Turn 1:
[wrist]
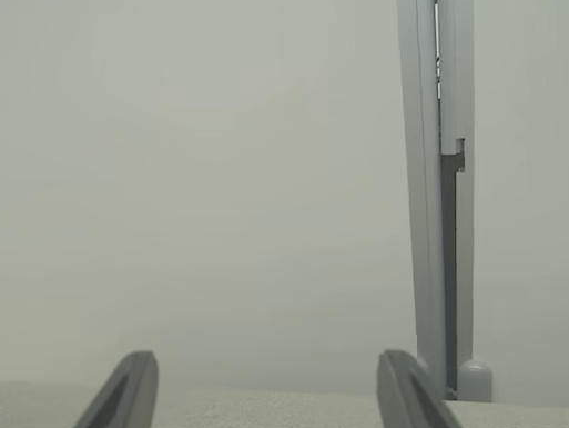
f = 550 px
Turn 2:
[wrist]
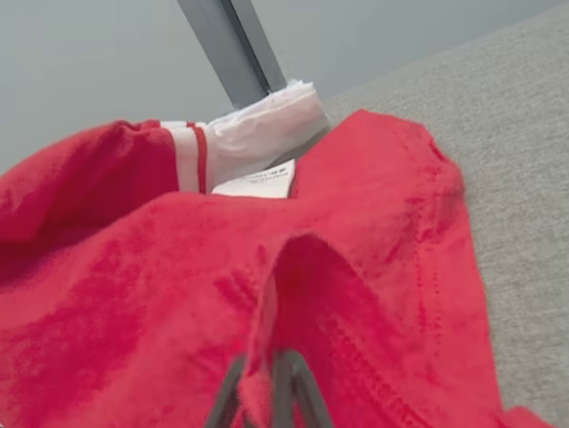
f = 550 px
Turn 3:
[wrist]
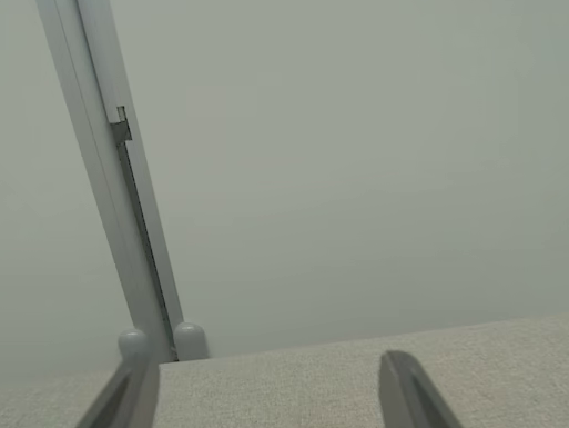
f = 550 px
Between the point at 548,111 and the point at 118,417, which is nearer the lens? the point at 118,417
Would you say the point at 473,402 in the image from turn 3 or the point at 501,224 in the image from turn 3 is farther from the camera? the point at 501,224 in the image from turn 3
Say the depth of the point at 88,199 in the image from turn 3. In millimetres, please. 611 millimeters
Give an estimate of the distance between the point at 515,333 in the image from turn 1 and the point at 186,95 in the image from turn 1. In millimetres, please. 469 millimeters
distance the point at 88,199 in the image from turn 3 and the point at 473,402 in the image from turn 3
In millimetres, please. 474 millimeters
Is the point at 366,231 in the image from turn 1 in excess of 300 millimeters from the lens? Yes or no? yes
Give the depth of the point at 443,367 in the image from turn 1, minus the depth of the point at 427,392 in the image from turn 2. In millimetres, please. 536 millimeters
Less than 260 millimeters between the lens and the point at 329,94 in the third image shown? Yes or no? no
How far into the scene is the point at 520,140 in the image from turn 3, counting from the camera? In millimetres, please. 599 millimeters
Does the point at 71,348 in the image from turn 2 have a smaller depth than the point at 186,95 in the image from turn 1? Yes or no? yes
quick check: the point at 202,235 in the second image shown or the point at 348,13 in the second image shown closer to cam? the point at 202,235 in the second image shown
